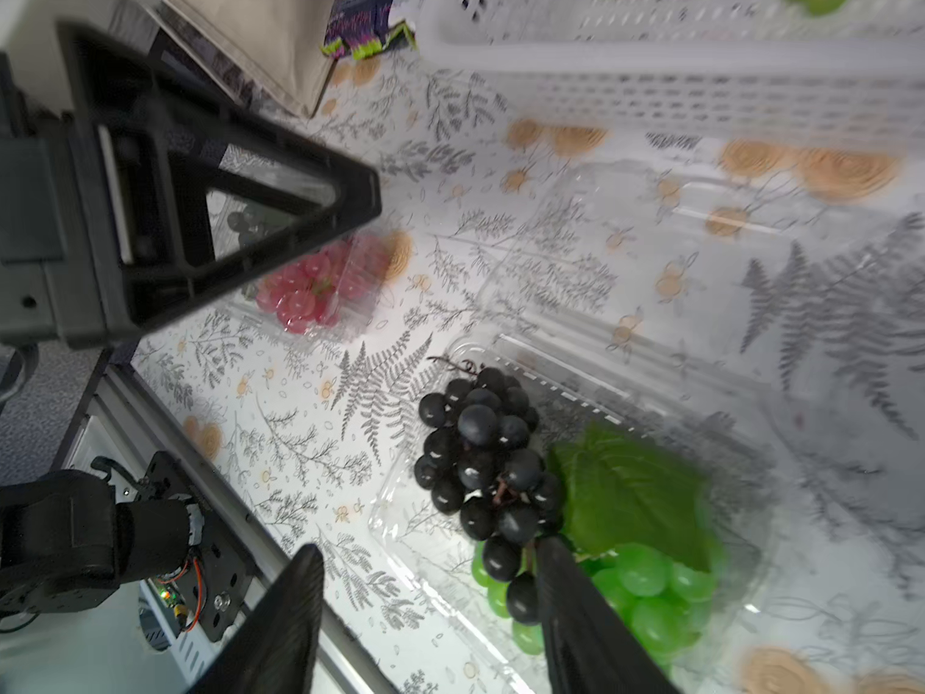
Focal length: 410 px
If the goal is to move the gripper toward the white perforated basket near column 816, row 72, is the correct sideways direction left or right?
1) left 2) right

2)

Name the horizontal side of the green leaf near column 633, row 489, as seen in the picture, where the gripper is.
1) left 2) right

1)

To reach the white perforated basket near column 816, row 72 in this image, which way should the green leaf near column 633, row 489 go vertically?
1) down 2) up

2)

